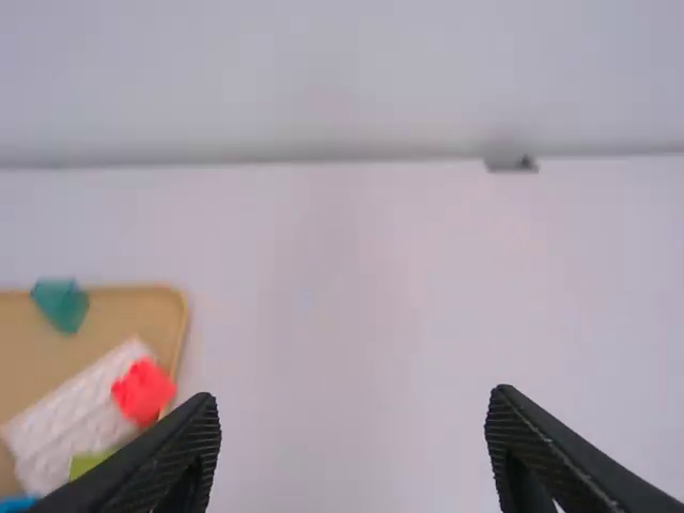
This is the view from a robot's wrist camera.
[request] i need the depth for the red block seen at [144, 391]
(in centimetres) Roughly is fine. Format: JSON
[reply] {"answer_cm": 28}
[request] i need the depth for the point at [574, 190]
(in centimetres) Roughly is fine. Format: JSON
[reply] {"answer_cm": 49}
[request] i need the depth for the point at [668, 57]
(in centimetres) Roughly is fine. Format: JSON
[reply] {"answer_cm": 48}
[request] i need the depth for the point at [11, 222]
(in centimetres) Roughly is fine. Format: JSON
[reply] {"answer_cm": 43}
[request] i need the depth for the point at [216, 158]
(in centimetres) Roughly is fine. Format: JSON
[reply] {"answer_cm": 53}
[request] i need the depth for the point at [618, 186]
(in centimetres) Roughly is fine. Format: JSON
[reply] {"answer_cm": 50}
